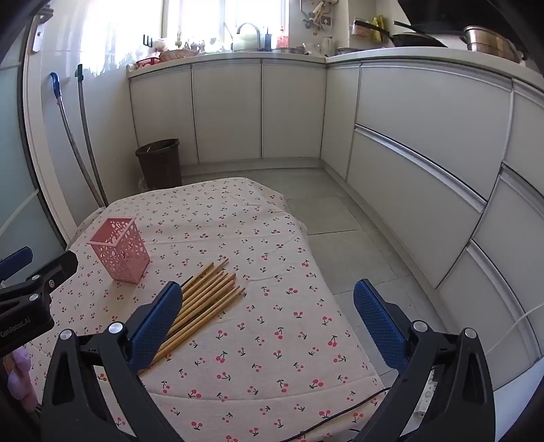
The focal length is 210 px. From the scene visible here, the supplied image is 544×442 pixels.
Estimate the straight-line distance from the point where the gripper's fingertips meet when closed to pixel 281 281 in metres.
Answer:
0.222

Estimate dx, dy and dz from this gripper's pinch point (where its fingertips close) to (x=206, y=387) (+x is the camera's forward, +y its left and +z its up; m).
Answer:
(0.066, 0.079, -0.167)

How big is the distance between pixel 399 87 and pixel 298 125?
2.485ft

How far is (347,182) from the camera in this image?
105.4cm

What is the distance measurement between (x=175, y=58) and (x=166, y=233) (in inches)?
46.72

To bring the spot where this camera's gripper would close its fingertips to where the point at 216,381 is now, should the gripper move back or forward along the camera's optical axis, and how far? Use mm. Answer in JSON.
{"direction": "forward", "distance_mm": 75}

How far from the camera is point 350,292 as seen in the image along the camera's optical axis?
0.614m

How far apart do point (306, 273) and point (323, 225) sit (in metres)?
0.582

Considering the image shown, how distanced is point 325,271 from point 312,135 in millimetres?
937

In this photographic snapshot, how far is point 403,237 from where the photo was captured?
2.185 ft

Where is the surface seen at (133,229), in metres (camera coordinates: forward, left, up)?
(0.312, 0.236, -0.008)

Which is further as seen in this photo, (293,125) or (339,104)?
(293,125)

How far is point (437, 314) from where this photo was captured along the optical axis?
495 millimetres

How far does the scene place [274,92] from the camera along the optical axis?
1.059 meters

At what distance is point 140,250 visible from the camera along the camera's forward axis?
1.099ft

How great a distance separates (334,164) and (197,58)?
3.381 ft

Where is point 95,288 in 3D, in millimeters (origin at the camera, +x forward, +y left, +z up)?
(295, 342, -127)

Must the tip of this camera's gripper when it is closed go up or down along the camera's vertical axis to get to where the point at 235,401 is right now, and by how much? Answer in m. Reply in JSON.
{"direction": "down", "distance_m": 0.176}

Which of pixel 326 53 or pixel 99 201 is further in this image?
pixel 326 53

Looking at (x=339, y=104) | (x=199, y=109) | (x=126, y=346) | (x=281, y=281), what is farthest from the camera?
(x=199, y=109)

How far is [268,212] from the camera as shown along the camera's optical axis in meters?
0.501

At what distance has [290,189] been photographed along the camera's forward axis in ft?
3.839

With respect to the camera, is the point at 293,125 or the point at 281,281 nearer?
the point at 281,281

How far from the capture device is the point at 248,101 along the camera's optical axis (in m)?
1.072

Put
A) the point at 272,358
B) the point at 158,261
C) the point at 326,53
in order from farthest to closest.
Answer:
the point at 326,53 > the point at 158,261 > the point at 272,358

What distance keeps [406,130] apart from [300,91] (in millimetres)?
760

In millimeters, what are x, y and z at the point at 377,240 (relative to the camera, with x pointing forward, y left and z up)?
(815, -471, -67)
